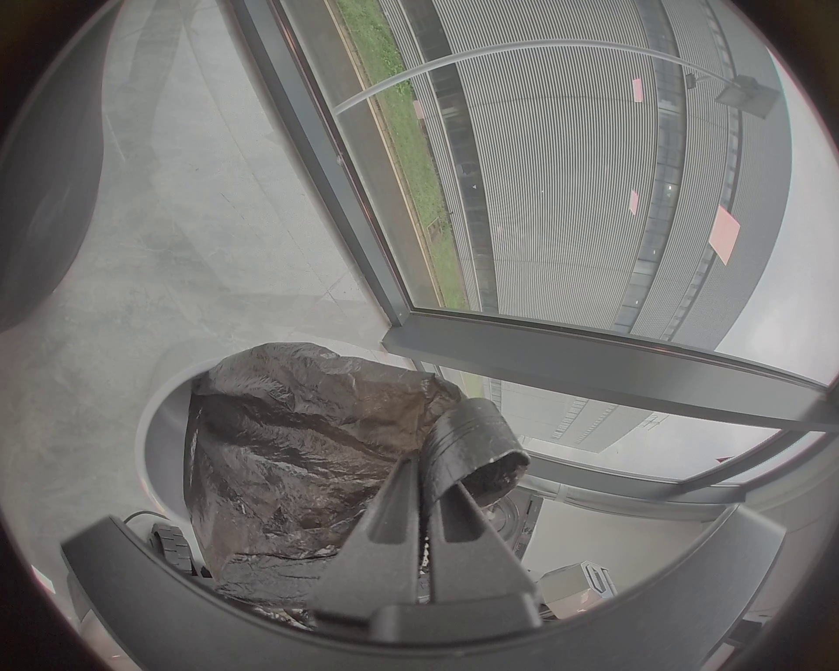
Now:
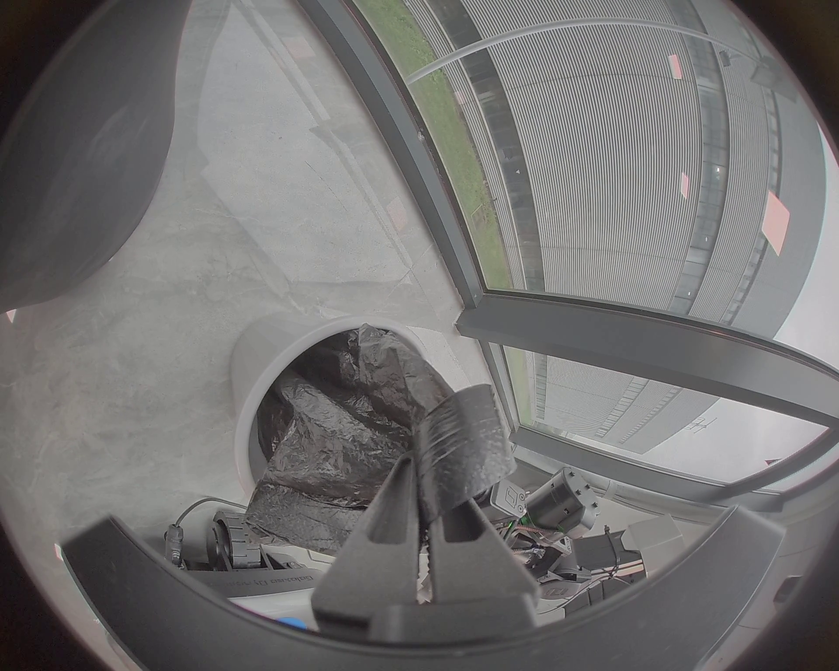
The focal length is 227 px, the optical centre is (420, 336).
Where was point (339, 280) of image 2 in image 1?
[251, 305]
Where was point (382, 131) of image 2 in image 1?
[301, 155]
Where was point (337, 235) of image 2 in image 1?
[248, 262]
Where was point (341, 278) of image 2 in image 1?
[252, 303]
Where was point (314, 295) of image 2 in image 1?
[226, 321]
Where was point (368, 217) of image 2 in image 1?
[281, 243]
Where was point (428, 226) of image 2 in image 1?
[348, 248]
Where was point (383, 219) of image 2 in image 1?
[298, 243]
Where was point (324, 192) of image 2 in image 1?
[236, 221]
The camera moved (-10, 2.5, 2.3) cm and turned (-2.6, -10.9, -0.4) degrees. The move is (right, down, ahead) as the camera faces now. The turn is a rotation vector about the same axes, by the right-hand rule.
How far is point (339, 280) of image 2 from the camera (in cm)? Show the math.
In image 1: (251, 305)
Lens distortion: too large to triangulate
Depth ~ 40.6 cm
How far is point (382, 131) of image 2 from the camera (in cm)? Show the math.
In image 1: (301, 155)
Lens distortion: too large to triangulate
Depth ~ 38.0 cm
